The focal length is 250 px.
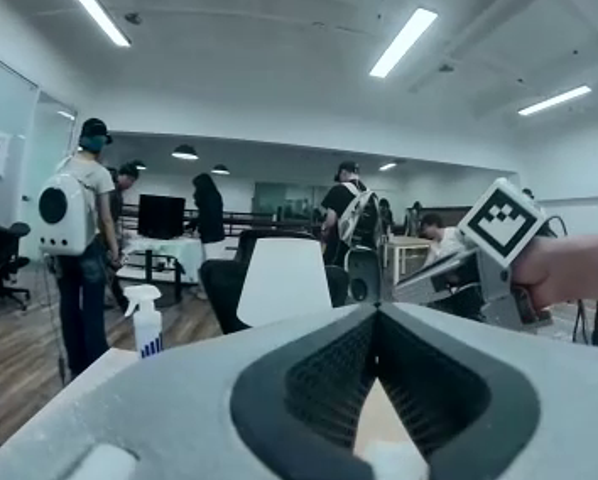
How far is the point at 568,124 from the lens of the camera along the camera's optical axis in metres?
2.55

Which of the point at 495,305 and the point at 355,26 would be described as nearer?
the point at 495,305

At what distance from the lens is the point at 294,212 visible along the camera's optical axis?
19.615 ft

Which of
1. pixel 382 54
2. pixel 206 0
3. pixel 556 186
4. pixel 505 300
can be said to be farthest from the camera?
pixel 556 186

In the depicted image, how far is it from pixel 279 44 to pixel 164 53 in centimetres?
191.1

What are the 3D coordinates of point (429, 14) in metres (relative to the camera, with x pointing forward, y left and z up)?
(1.333, -0.938, 1.786)

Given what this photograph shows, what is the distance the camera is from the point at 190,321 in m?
2.79

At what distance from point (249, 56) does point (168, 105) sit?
1458 millimetres

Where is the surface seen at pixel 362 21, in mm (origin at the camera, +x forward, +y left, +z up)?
(2451, -643, 2778)

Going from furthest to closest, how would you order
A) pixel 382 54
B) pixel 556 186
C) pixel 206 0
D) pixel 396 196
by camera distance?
pixel 396 196 > pixel 556 186 > pixel 206 0 > pixel 382 54

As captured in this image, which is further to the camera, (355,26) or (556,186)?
(556,186)

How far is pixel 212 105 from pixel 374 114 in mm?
2540

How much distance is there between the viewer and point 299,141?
3650mm

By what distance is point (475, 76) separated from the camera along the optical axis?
9.307 ft

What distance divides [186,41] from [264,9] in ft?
5.17

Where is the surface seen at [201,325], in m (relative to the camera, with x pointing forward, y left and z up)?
(2.738, 1.010, -0.884)

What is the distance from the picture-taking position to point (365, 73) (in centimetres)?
356.5

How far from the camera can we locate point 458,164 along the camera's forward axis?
12.321ft

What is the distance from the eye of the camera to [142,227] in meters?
3.06

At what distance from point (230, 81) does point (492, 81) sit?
430.2 centimetres

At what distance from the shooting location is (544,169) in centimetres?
325.3

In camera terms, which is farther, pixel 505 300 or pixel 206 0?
pixel 206 0

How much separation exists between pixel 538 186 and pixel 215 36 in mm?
6403
